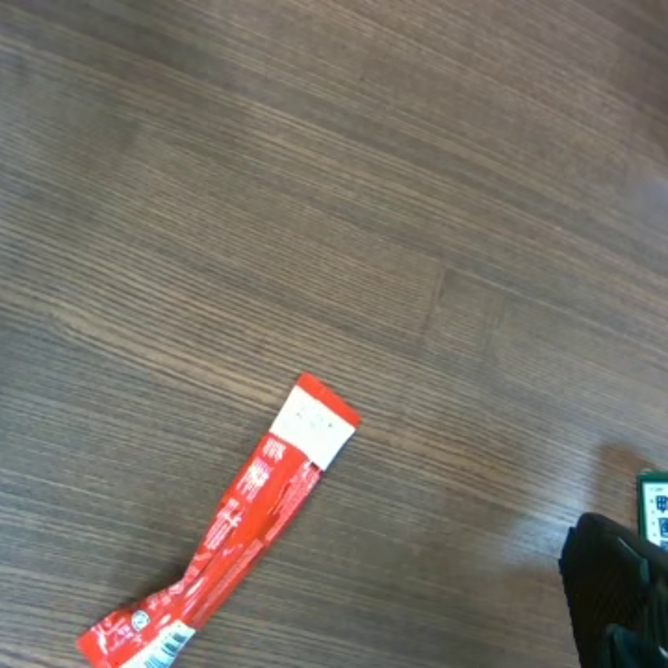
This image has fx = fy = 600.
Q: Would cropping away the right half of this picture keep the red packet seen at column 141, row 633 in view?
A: yes
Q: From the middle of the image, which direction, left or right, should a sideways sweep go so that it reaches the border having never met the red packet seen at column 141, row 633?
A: right
